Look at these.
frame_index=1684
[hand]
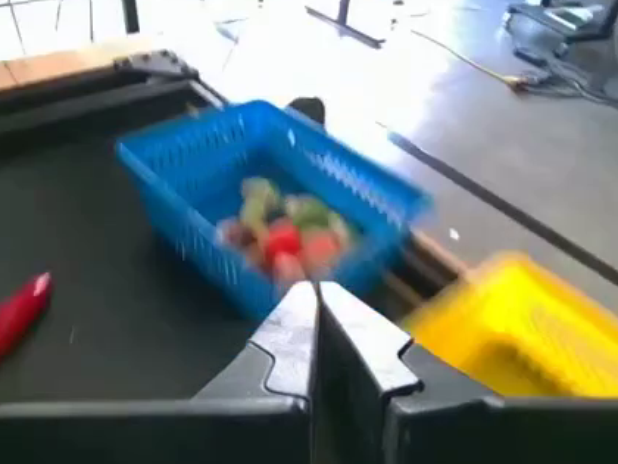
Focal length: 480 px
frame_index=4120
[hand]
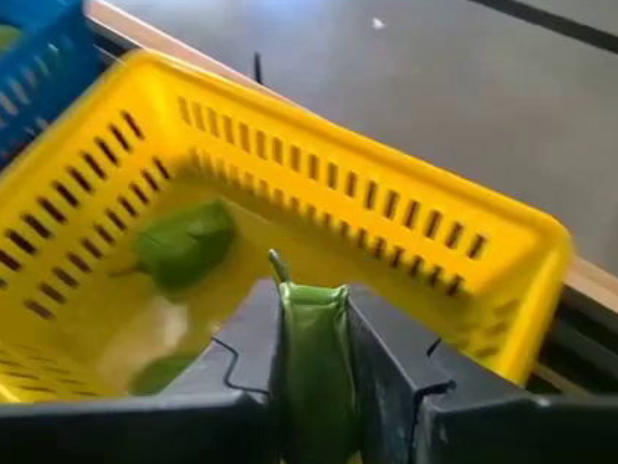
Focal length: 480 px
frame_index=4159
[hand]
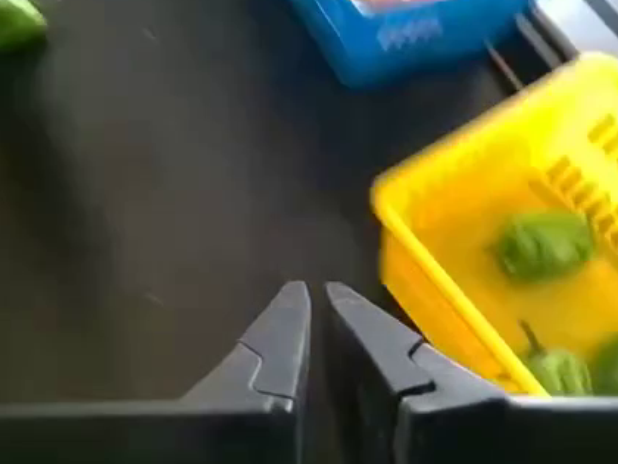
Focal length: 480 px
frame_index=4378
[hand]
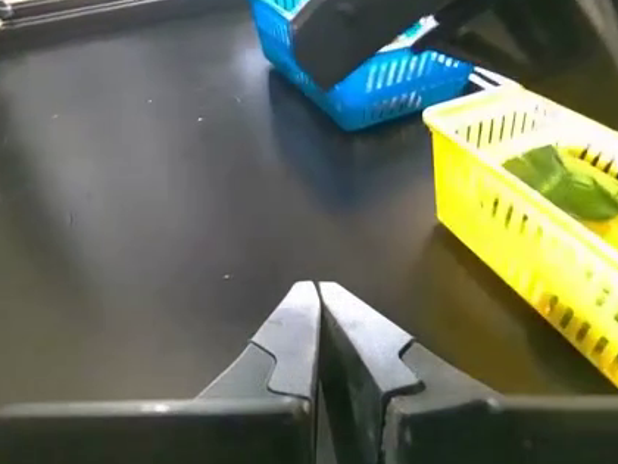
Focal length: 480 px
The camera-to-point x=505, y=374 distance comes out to 19 cm.
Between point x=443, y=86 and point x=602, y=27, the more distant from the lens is point x=443, y=86.
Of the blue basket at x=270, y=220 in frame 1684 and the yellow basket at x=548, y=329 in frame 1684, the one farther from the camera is the blue basket.
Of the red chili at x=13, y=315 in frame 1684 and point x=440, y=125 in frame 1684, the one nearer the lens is the red chili at x=13, y=315 in frame 1684.
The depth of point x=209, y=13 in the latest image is 47 cm.
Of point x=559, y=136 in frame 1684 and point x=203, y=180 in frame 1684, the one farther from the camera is point x=559, y=136 in frame 1684.
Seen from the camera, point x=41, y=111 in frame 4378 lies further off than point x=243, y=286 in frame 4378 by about 11 cm.
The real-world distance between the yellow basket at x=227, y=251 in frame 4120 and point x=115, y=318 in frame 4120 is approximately 5 cm.
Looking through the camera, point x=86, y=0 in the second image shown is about 19 cm away.
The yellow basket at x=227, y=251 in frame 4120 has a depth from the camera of 18 cm.
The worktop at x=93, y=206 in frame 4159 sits 20 cm from the camera.
